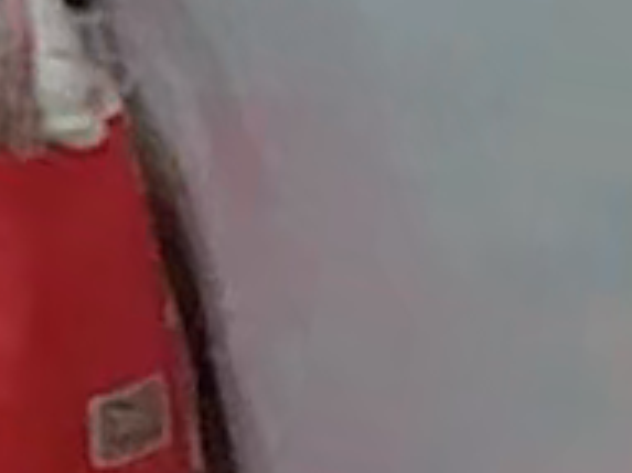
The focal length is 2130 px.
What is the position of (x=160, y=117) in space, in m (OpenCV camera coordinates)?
(-0.091, -0.070, 1.266)

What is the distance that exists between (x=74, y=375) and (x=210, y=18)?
0.715 feet

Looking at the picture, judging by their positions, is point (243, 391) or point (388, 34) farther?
point (243, 391)

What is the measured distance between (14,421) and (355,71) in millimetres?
272

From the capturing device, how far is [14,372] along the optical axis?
1.196 meters

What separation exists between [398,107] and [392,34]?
0.175 ft

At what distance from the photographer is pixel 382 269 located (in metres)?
1.345

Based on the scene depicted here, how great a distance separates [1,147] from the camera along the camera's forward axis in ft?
3.813

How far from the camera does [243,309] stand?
1.316 metres

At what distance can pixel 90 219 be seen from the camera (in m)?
1.148

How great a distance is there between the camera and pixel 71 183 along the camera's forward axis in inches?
44.95

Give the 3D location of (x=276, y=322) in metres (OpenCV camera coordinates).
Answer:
(-0.024, 0.053, 1.323)

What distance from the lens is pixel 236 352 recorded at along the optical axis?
4.338ft

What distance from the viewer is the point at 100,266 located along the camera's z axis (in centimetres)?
115.1

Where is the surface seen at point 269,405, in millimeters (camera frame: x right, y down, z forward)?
(-29, 106, 1357)

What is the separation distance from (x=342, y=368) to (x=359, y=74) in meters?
0.252

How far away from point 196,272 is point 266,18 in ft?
0.583

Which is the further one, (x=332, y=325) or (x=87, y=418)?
(x=332, y=325)

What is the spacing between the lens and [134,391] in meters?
1.170

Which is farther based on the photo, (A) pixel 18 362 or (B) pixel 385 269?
(B) pixel 385 269

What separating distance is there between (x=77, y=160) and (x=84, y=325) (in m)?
0.095
